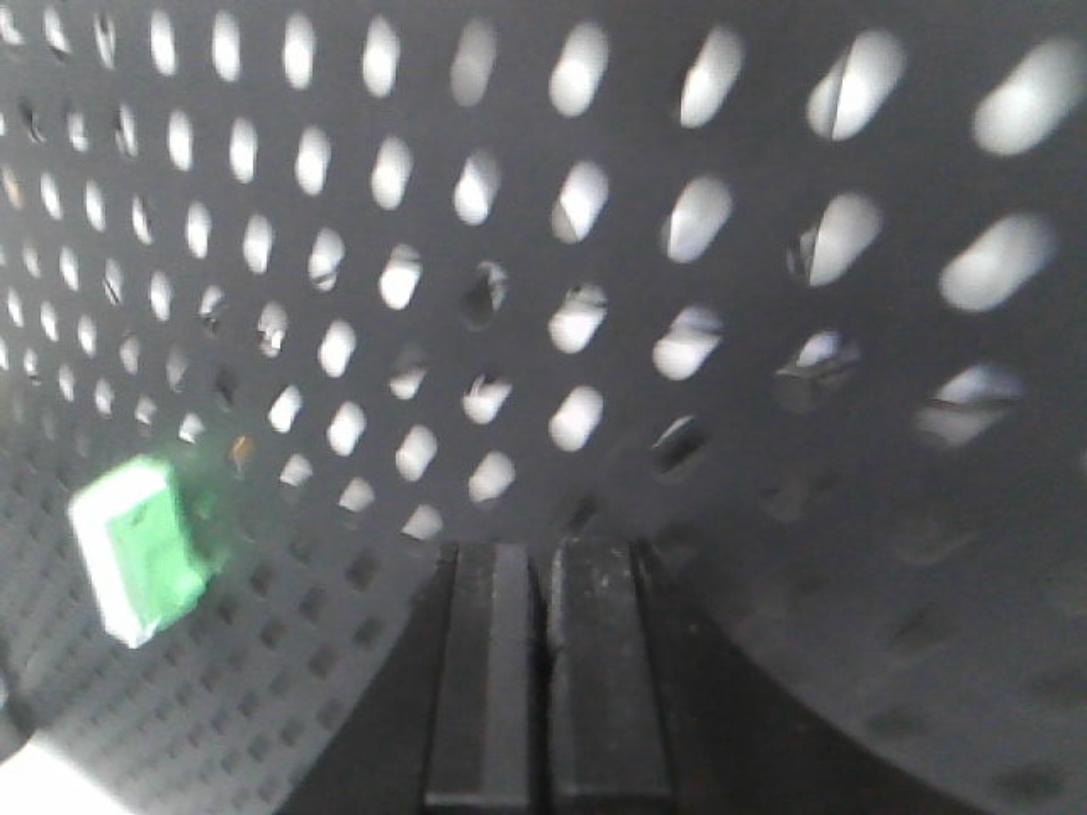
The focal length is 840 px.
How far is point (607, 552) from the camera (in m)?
0.11
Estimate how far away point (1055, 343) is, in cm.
9.7
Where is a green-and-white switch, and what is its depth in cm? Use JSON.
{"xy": [145, 547], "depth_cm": 18.3}
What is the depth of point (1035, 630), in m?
0.11
